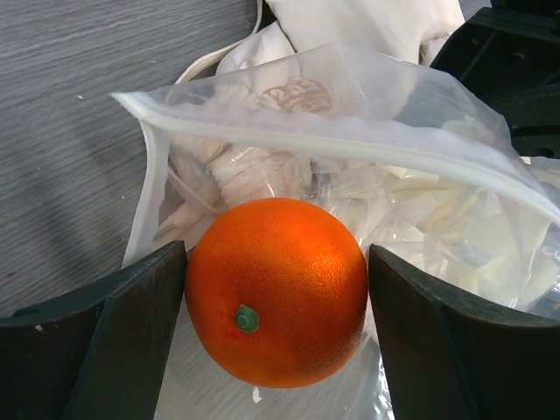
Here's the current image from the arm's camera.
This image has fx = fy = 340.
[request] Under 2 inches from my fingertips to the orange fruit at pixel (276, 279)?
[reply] yes
